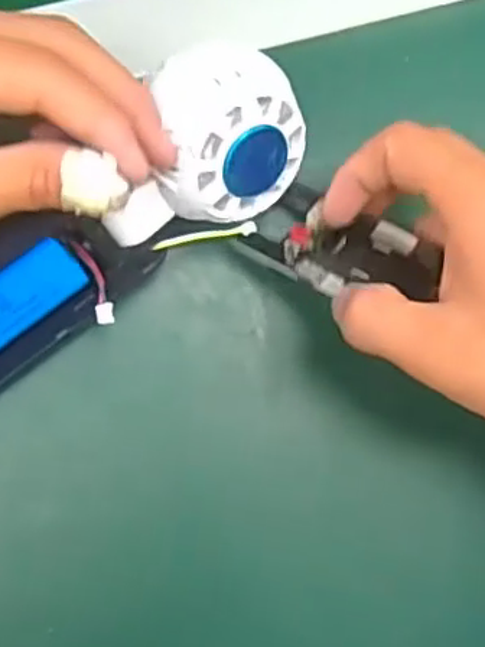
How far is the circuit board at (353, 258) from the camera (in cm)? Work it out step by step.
Edges: (283, 241), (440, 279)
True size ≈ 6.1 cm
Size in the image = √((440 - 283)² + (279 - 241)²) = 162 px
Focal length ≈ 830 px
Depth = focal length · true size / size in the image = 830 · 6.1 / 162 = 31.3 cm
